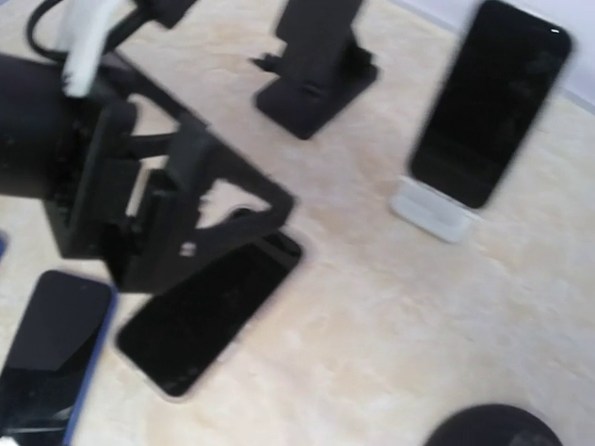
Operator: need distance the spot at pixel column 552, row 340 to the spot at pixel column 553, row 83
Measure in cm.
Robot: 19 cm or so.
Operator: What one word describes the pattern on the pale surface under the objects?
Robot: Mottled
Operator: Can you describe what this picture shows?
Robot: A black gripper reaches over a pale tabletop where two dark phones lie flat, with another phone propped on a white stand and a black stand nearby.
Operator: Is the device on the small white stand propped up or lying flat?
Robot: Propped up
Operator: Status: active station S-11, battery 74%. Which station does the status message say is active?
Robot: Station S-11
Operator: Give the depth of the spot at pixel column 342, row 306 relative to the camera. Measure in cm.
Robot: Close to 35 cm.
